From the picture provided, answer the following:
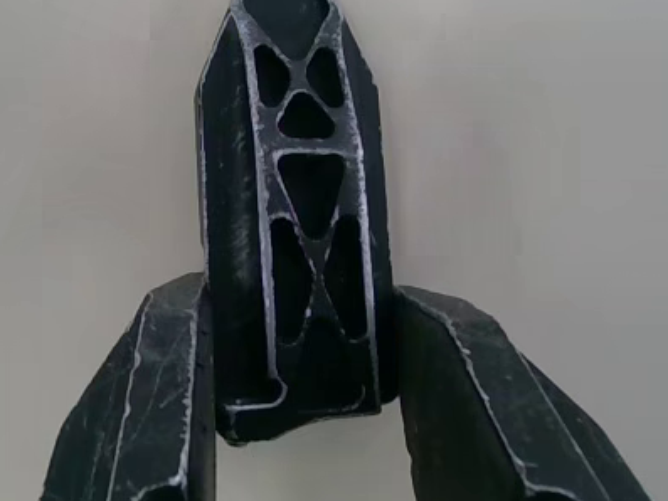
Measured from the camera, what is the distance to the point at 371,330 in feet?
0.295

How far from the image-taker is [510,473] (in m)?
0.064

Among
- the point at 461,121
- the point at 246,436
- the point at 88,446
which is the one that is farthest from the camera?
the point at 461,121

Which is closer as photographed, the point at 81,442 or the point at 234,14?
the point at 81,442

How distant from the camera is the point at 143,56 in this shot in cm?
10.7

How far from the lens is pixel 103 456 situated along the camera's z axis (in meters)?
0.060

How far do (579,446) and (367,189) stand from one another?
1.61 inches

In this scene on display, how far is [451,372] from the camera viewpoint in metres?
0.076

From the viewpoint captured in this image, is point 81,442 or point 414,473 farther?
point 414,473

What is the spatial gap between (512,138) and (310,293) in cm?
4.9

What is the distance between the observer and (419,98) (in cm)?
11.2

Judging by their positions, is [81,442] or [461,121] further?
[461,121]

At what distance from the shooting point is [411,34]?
113mm

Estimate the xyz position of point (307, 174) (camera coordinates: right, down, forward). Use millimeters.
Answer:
(-4, -10, 90)

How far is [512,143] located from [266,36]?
48 millimetres

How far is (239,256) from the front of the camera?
8.7 centimetres

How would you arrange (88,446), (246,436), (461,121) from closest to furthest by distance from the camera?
1. (88,446)
2. (246,436)
3. (461,121)

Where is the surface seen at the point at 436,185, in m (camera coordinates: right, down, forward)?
(0.017, -0.011, 0.110)

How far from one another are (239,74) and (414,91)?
36 mm

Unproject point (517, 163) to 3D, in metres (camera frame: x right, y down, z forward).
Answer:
(0.030, -0.015, 0.114)

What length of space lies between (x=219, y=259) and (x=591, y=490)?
1.98 inches

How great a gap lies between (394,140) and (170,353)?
0.057 meters

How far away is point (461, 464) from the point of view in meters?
0.072
